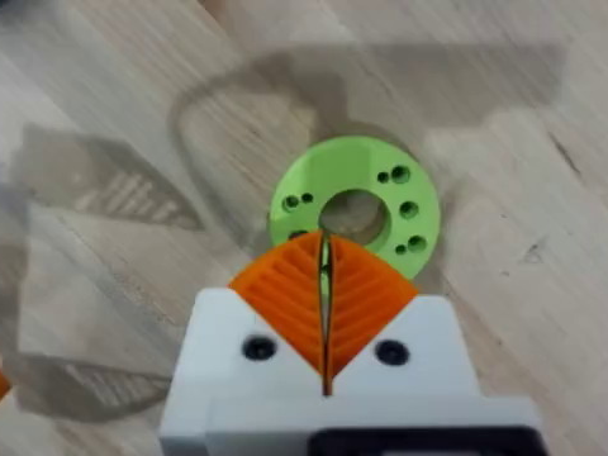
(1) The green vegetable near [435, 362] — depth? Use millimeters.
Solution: no green vegetable visible
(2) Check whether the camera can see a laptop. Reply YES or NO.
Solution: NO
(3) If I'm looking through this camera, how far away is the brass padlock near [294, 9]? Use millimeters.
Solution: can't see any brass padlock
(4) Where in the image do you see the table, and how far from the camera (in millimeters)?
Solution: [560, 316], 269 mm
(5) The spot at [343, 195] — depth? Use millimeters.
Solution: 249 mm
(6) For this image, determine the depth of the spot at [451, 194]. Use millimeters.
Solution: 249 mm
